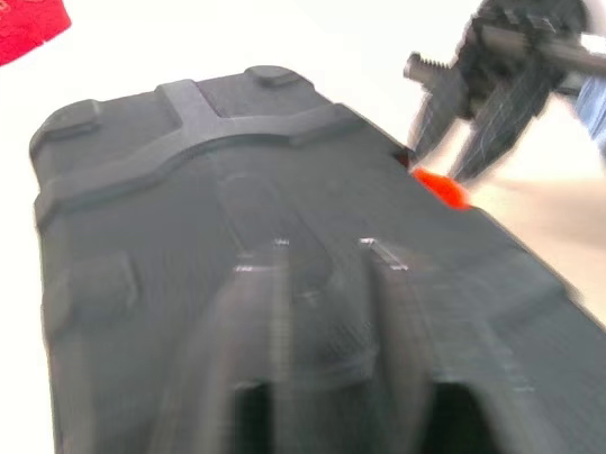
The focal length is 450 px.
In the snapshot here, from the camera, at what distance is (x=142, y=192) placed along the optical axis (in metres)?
0.151

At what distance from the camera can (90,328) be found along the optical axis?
9.6 centimetres

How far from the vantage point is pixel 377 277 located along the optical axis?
0.082m

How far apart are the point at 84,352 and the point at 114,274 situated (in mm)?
23

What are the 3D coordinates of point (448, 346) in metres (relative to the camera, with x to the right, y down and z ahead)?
(0.020, 0.017, 0.062)

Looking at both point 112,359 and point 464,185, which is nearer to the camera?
point 112,359

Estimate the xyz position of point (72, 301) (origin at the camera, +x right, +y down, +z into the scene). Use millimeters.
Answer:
(-54, 18, 103)

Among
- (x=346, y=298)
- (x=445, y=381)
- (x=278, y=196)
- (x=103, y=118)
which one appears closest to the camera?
(x=445, y=381)

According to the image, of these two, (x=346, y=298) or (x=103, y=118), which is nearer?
(x=346, y=298)

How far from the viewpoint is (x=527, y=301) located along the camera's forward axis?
101 mm

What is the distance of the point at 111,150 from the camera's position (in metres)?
0.176

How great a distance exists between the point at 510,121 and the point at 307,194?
0.302ft

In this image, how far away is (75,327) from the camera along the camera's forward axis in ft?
0.320

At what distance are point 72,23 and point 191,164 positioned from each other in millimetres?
259

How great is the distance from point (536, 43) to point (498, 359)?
167 millimetres

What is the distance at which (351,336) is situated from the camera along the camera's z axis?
9.7cm

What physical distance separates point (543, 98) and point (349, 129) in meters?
0.080

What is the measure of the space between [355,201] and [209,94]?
0.102 meters

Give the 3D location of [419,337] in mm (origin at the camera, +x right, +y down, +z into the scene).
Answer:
(17, 16, 64)

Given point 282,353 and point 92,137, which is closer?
point 282,353

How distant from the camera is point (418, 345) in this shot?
0.062 meters

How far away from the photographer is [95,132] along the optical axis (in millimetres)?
190

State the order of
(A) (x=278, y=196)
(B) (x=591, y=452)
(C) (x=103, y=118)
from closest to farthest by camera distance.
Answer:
(B) (x=591, y=452)
(A) (x=278, y=196)
(C) (x=103, y=118)
